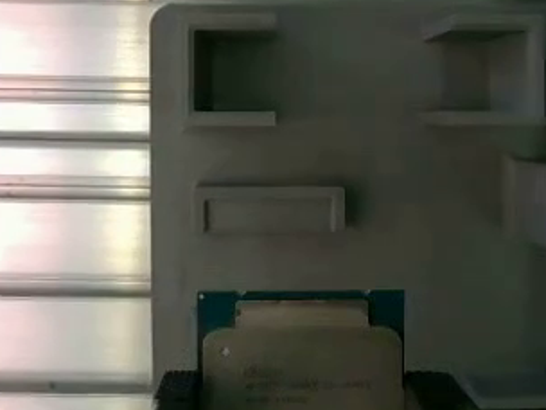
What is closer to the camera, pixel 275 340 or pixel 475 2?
pixel 275 340

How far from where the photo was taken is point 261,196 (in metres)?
0.272

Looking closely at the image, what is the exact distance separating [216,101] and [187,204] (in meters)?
0.042

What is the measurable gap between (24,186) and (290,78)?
0.115 m

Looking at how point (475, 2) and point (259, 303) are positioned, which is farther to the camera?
point (475, 2)

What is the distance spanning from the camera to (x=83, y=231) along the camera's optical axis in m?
0.288

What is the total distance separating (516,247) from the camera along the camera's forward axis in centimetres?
29.2

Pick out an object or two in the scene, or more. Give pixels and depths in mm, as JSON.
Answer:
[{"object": "tray", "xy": [405, 191], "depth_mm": 286}, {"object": "cpu", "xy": [300, 407], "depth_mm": 155}]

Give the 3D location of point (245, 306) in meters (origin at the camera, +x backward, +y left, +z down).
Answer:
(-0.160, 0.006, 0.022)

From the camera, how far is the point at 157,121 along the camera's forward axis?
27.7 cm

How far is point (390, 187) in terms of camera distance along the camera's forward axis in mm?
285

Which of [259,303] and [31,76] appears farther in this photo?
[31,76]

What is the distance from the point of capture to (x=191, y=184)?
0.920 feet

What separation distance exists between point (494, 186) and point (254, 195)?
0.098 metres

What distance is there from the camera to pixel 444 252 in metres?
0.291

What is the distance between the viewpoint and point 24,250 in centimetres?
28.8

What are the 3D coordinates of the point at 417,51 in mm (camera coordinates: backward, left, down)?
(-278, -57, -61)

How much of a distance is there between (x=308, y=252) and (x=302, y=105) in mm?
58
